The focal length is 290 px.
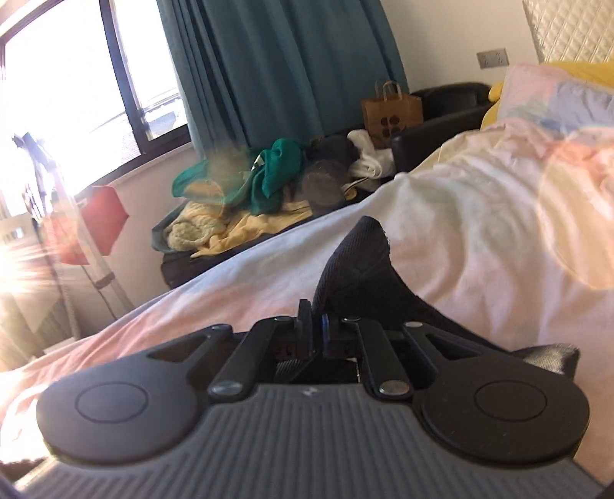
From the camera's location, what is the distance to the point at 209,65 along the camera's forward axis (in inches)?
43.75

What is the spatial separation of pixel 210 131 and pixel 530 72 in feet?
4.210

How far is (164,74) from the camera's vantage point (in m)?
1.199

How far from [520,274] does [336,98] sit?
57.74 inches

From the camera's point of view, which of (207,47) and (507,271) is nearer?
(507,271)

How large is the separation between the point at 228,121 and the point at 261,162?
393mm

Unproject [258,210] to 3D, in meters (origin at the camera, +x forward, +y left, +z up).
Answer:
(1.050, 0.201, 0.103)

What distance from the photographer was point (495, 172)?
34.1 cm

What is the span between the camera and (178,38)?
988mm

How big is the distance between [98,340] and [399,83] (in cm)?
186.0

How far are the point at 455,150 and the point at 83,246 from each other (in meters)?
1.024

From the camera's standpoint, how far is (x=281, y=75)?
4.158 ft

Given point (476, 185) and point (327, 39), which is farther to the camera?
point (327, 39)

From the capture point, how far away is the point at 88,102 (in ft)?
3.605

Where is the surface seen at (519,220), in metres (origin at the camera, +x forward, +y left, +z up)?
(0.243, -0.217, 0.019)

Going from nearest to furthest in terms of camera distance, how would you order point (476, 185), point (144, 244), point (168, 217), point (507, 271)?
point (507, 271) < point (476, 185) < point (168, 217) < point (144, 244)

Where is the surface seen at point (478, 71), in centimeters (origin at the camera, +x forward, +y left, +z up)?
(105.6, -81.5, 82.3)

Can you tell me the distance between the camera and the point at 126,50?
3.516ft

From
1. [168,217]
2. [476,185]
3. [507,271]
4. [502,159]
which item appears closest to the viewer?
[507,271]

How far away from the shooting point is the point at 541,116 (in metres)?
0.486

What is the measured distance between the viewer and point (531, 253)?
20.3 centimetres

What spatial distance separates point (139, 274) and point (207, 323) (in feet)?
4.287

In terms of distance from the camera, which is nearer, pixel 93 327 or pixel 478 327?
pixel 478 327
